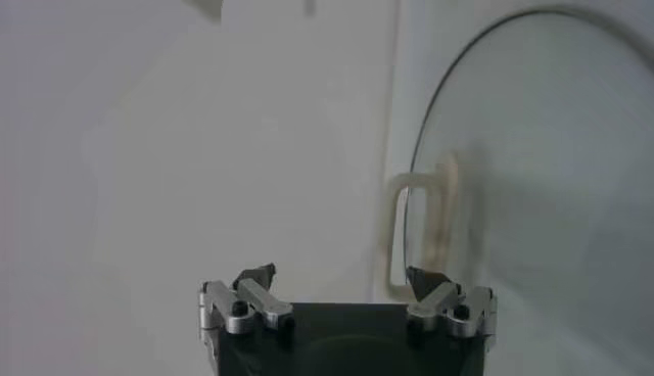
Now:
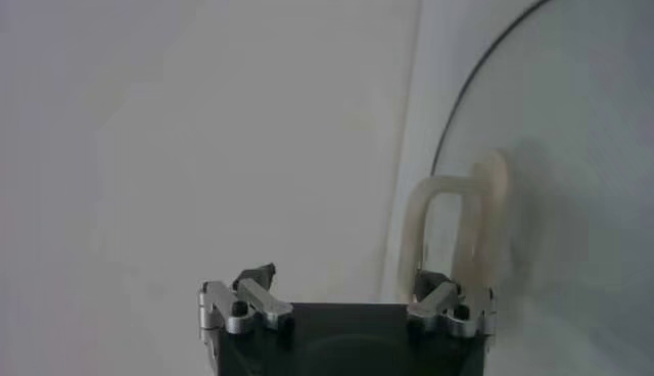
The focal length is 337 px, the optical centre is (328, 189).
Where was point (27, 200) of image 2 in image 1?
[35, 211]
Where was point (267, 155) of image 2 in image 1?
[262, 163]
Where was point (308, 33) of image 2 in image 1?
[297, 51]
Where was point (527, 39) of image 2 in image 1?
[481, 56]
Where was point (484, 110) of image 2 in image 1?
[452, 116]
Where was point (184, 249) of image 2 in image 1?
[185, 254]
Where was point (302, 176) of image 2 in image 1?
[296, 182]
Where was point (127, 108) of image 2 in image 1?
[131, 123]
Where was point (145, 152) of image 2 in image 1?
[148, 163]
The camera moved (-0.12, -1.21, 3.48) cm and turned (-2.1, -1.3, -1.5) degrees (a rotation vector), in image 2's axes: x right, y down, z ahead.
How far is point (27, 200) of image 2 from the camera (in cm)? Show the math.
In image 1: (35, 211)
Lens distortion: small
With the camera's turn undone = (35, 211) rotated by (2.1, 1.3, 1.5) degrees = (48, 191)
Parallax in x = 48 - 27 = 21 px
Pixels from centre = 48 - 328 = -280 px
Depth = (focal length * move right - pixels from centre * move ahead) / parallax = (337 * (-0.12) - (-280) * 3.48) / 21 = (-40.44 - (-974.4)) / 21 = 933.96 / 21 = 44.5 cm
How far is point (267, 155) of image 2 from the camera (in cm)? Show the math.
In image 1: (262, 163)
Lens distortion: small
With the camera's turn undone = (262, 163) rotated by (2.1, 1.3, 1.5) degrees = (271, 149)
Parallax in y = 149 - 155 = -6 px, too small to triangulate
Estimated depth ~ 44.3 cm
